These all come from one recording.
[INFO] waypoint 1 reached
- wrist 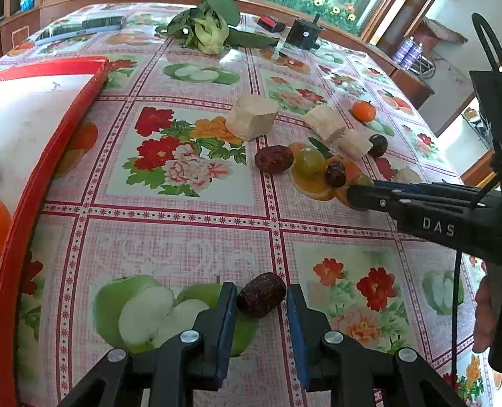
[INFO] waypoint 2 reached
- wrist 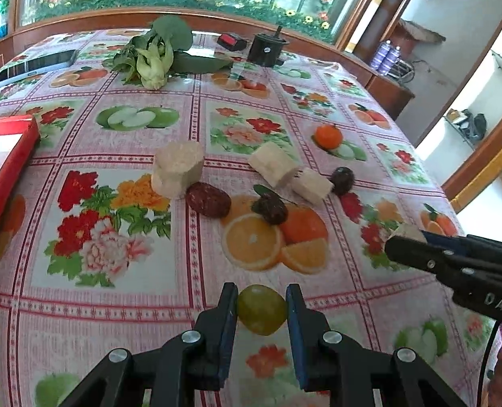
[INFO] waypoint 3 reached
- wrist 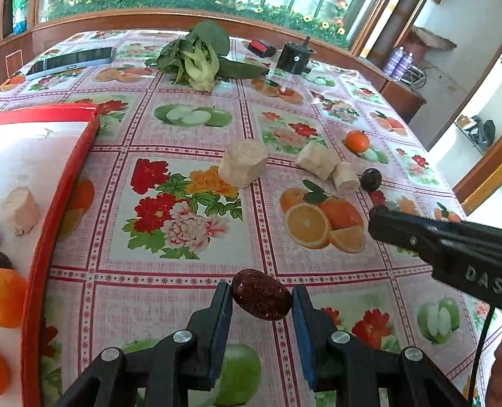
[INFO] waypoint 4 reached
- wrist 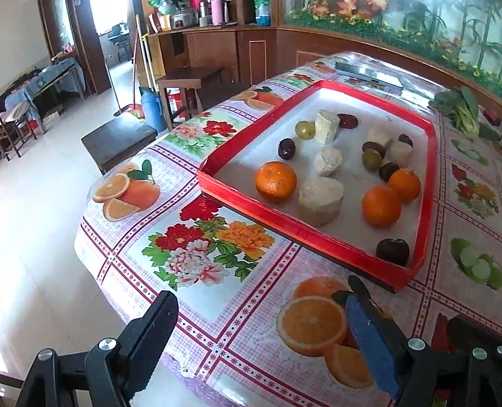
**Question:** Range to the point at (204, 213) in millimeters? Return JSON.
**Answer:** {"estimate_mm": 219}

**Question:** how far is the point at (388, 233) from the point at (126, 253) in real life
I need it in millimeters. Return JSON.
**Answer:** {"estimate_mm": 228}

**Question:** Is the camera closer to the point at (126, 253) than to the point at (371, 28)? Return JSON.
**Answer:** {"estimate": true}

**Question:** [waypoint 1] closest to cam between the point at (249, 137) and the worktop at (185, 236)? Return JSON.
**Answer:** {"estimate": "worktop at (185, 236)"}

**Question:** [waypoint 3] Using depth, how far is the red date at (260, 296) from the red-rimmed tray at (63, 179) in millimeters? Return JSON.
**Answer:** {"estimate_mm": 145}

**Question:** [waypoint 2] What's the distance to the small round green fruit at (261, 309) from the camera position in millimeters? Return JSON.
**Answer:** {"estimate_mm": 104}

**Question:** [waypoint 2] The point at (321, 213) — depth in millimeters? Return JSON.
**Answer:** {"estimate_mm": 208}

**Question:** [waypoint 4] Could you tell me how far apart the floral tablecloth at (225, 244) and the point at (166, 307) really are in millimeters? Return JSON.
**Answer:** {"estimate_mm": 102}

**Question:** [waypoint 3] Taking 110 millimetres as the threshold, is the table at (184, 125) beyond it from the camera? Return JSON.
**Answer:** {"estimate": true}

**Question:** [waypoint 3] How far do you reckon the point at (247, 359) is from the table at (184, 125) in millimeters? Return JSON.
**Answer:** {"estimate_mm": 220}

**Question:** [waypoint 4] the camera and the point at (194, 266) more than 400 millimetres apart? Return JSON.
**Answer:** {"estimate": false}

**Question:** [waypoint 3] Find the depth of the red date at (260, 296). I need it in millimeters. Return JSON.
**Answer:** {"estimate_mm": 109}

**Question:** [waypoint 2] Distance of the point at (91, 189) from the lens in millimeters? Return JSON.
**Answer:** {"estimate_mm": 154}

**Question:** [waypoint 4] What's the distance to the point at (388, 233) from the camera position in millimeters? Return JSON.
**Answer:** {"estimate_mm": 193}

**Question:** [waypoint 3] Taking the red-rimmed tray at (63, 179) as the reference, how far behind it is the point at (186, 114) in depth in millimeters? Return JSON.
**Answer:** {"estimate_mm": 125}

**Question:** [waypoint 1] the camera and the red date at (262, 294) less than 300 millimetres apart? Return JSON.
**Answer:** {"estimate": true}

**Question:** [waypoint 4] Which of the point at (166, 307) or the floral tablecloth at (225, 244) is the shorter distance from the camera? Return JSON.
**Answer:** {"estimate": "point at (166, 307)"}

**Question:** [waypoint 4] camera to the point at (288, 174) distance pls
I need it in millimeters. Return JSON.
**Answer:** {"estimate_mm": 206}

